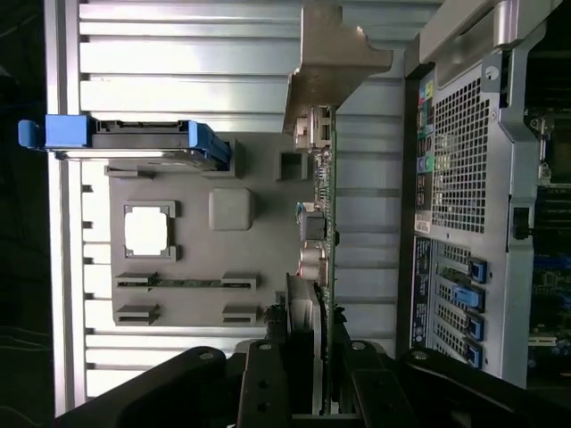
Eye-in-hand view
(1) What is the true 3D distance from the gpu at 323,223 to the silver bracket at 335,61?
a) 0.036 meters
b) 0.061 meters
Solution: b) 0.061 meters
(2) Give me the range from the camera to the silver bracket at 335,61.
a) 0.095 meters
b) 0.063 meters
Solution: a) 0.095 meters
(3) Tell me the distance from the camera to the fixture at 232,267.
a) 0.195 meters
b) 0.100 meters
c) 0.733 meters
d) 0.378 meters
Solution: d) 0.378 meters
(4) From this vantage point, how far off is the gpu at 323,223?
a) 0.211 meters
b) 0.137 meters
c) 0.326 meters
d) 0.089 meters
Solution: b) 0.137 meters
(5) Between the surface at 203,339 and the surface at 429,194, what's closest to the camera?
a) the surface at 429,194
b) the surface at 203,339
Solution: a) the surface at 429,194
(6) What is the depth value of the surface at 525,122?
a) 0.162 meters
b) 0.355 meters
Solution: b) 0.355 meters
